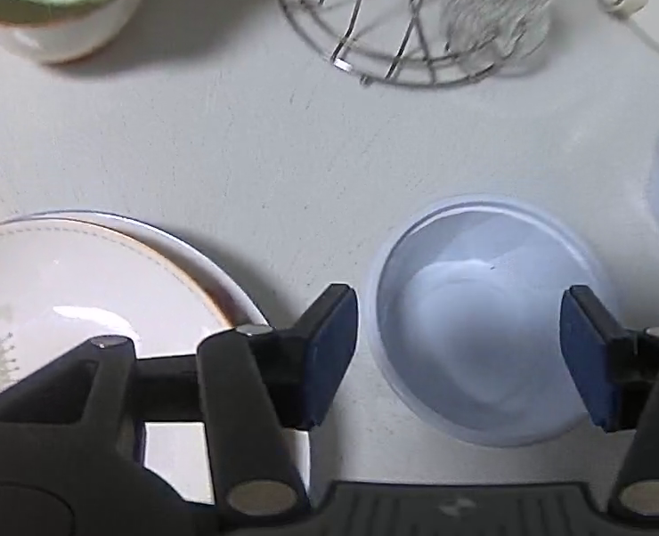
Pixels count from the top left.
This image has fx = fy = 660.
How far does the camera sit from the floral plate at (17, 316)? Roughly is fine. 288 mm
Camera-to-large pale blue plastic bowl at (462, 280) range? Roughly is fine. 340 mm
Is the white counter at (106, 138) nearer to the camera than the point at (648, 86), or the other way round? the white counter at (106, 138)
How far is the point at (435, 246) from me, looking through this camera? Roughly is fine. 335 mm
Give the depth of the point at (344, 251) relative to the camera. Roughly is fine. 340 mm
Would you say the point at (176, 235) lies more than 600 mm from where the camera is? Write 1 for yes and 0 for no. 0
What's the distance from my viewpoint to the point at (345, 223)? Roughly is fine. 345 mm
